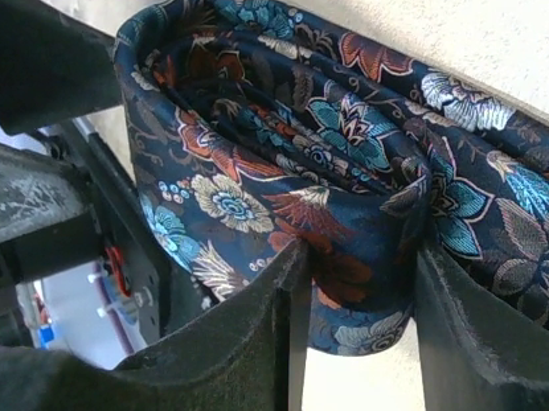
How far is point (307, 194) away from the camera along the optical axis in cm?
12.9

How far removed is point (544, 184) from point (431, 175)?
0.095ft

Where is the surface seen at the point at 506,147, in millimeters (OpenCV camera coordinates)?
(50, -13, 118)

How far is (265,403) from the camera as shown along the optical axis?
7.9cm

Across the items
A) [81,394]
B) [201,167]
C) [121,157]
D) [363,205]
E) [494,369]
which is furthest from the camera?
[121,157]

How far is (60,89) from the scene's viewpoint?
0.770 ft

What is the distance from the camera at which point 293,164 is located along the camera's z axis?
150 millimetres

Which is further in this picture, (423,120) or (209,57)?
(209,57)

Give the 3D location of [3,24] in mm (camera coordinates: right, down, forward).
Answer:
(-96, -65, 221)

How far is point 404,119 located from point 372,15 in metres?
0.031

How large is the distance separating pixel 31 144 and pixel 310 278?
41.8 cm

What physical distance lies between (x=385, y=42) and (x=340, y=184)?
0.130 feet

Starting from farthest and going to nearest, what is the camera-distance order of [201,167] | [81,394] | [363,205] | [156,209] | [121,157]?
[121,157], [156,209], [201,167], [363,205], [81,394]

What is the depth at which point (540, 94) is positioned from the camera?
0.113 m

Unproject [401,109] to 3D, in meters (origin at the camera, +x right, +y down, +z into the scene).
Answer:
(0.032, -0.024, 0.139)

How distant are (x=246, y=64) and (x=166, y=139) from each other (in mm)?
38

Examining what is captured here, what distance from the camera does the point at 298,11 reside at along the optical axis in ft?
0.544

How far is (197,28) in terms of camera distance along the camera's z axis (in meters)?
0.179

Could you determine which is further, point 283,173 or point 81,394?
point 283,173

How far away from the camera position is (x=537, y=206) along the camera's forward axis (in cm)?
11.0

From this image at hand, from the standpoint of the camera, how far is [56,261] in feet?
1.304

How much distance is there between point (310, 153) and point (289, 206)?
1.01 inches

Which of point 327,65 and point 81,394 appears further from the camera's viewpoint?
point 327,65
